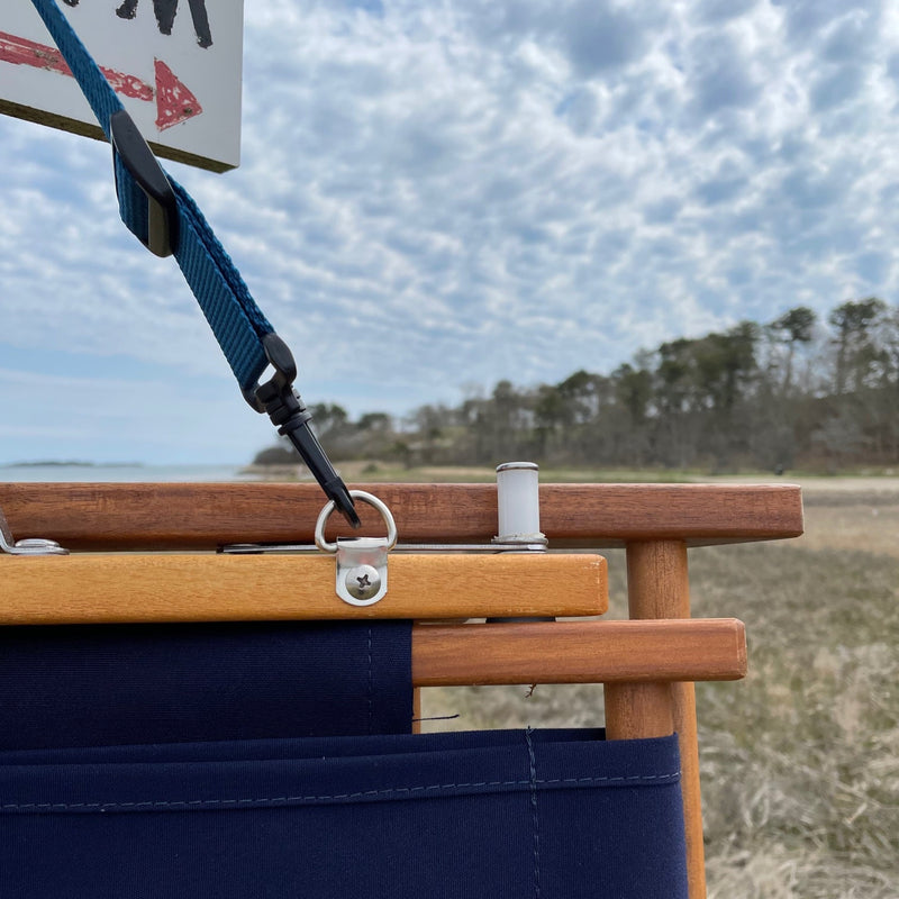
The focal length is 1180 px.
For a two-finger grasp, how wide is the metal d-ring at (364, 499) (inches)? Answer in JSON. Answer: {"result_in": 0.9}
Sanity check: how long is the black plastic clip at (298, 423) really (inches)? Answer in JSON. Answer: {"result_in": 2.5}
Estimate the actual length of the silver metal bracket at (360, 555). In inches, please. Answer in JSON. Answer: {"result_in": 1.4}
